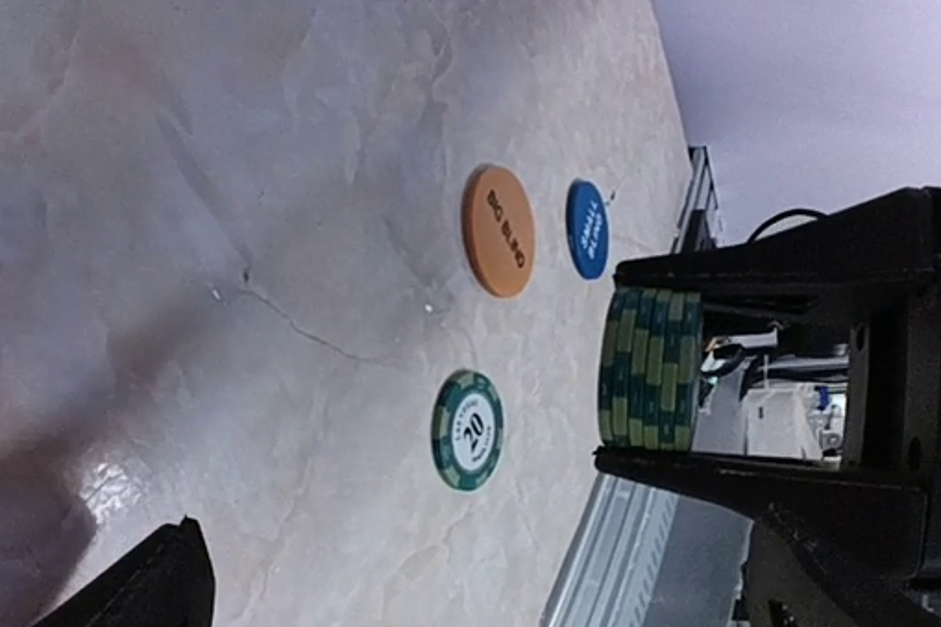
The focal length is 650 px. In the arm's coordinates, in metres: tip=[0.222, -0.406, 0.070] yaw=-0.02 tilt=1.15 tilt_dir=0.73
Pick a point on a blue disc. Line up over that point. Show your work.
Blue disc: pixel (586, 221)
Spot straight below the gripper: (224, 511)
Offset right in the picture ≈ 0.206 m
Offset up in the picture ≈ 0.105 m
Picture right, in the arm's axes = (cos(yaw), sin(yaw)) = (cos(-0.02), sin(-0.02)) = (1.000, -0.020)
Picture up, in the arm's axes = (-sin(yaw), cos(yaw)) = (0.020, 1.000)
Move = offset right × picture right + offset up × picture up = 0.206 × (1.000, -0.020) + 0.105 × (0.020, 1.000) = (0.208, 0.101) m
Goal = tip + move = (0.222, -0.406) + (0.208, 0.101) = (0.430, -0.305) m
Distance to move = √(0.208² + 0.101²) = 0.231 m
Lined up before the move (within 0.02 m)? 0.231 ≥ 0.02, so no
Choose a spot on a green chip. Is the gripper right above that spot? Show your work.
Green chip: pixel (468, 413)
Spot straight below the gripper: (224, 511)
Offset right in the picture ≈ 0.097 m
Offset up in the picture ≈ 0.019 m
Picture right, in the arm's axes = (cos(yaw), sin(yaw)) = (cos(-0.02), sin(-0.02)) = (1.000, -0.020)
Picture up, in the arm's axes = (-sin(yaw), cos(yaw)) = (0.020, 1.000)
Move = offset right × picture right + offset up × picture up = 0.097 × (1.000, -0.020) + 0.019 × (0.020, 1.000) = (0.097, 0.017) m
Goal = tip + move = (0.222, -0.406) + (0.097, 0.017) = (0.319, -0.389) m
Distance to move = √(0.097² + 0.017²) = 0.098 m
Lined up (within 0.02 m)? 0.098 ≥ 0.02, so no
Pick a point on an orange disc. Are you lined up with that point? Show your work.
Orange disc: pixel (496, 209)
Spot straight below the gripper: (224, 511)
Offset right in the picture ≈ 0.114 m
Offset up in the picture ≈ 0.090 m
Picture right, in the arm's axes = (cos(yaw), sin(yaw)) = (cos(-0.02), sin(-0.02)) = (1.000, -0.020)
Picture up, in the arm's axes = (-sin(yaw), cos(yaw)) = (0.020, 1.000)
Move = offset right × picture right + offset up × picture up = 0.114 × (1.000, -0.020) + 0.090 × (0.020, 1.000) = (0.116, 0.088) m
Goal = tip + move = (0.222, -0.406) + (0.116, 0.088) = (0.338, -0.318) m
Distance to move = √(0.116² + 0.088²) = 0.146 m
Lined up (within 0.02 m)? 0.146 ≥ 0.02, so no
